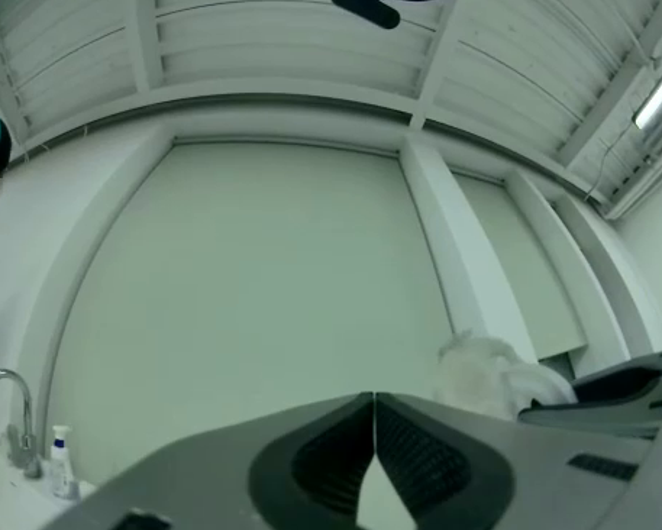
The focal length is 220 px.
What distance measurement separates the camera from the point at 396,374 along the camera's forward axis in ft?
2.00

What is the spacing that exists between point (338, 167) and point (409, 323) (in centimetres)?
94.9

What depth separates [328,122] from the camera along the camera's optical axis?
1253mm

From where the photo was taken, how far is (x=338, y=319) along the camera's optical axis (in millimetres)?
702

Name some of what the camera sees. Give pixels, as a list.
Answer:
- duster [494, 372]

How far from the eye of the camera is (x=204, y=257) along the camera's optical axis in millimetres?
792

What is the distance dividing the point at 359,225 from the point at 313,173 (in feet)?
1.41

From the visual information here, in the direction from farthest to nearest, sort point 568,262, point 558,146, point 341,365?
point 558,146 → point 568,262 → point 341,365

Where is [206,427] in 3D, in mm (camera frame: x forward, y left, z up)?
(461, 343, -403)

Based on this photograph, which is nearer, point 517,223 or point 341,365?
point 341,365

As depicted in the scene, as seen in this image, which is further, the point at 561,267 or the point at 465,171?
the point at 465,171

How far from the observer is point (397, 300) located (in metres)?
0.77

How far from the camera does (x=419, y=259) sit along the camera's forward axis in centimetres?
89.3

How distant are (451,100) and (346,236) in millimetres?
1433

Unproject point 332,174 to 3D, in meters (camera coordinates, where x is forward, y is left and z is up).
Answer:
(1.171, 0.004, 0.494)

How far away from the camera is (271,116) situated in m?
1.22

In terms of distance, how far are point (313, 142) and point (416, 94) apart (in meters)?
0.77

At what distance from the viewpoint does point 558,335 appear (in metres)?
0.70
